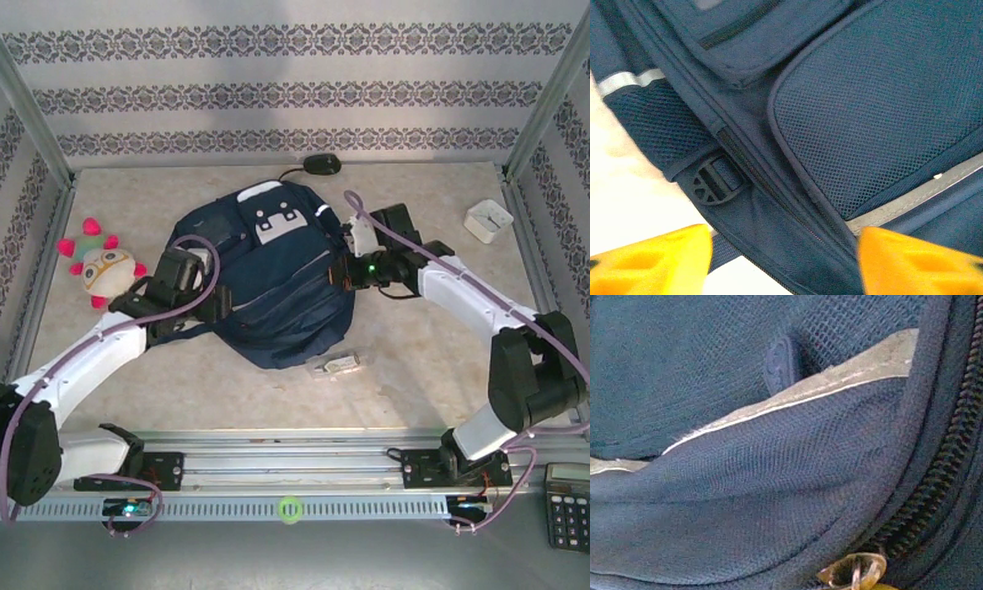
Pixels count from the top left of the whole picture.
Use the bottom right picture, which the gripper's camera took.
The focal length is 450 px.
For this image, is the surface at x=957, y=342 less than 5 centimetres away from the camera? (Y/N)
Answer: N
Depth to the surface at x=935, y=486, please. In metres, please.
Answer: The camera is 0.095 metres from the surface at x=935, y=486.
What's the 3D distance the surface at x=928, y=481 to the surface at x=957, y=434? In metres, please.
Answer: It comes to 0.012 metres.
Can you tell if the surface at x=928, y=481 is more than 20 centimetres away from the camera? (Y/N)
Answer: N
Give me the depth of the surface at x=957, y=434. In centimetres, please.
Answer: It's roughly 9.4 centimetres from the lens.
